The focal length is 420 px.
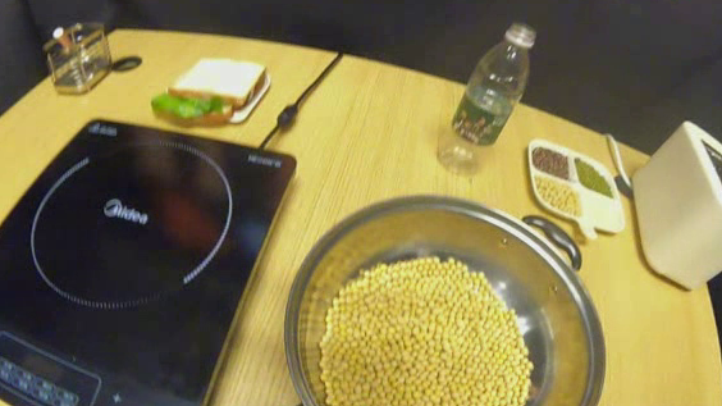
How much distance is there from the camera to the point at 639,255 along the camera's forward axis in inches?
17.77

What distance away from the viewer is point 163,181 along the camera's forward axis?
343 millimetres

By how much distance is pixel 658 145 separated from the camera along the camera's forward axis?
0.65 meters

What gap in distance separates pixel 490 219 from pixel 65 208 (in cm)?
38.3

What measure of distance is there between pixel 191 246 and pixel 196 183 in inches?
2.97

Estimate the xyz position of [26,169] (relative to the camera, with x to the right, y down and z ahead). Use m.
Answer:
(-0.414, -0.063, 0.385)

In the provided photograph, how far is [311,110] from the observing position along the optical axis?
20.61 inches

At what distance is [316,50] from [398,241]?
18.03 inches

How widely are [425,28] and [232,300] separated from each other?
1.882ft

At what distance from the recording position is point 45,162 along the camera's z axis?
15.63 inches

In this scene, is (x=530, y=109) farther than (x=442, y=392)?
Yes

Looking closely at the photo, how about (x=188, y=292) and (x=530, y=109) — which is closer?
(x=188, y=292)

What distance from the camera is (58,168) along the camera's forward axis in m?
0.33

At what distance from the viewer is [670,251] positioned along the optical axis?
1.285ft

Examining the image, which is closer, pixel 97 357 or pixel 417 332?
pixel 97 357

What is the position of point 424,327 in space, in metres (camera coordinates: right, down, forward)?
(0.053, 0.115, 0.320)

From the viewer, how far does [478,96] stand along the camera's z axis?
40.8 cm
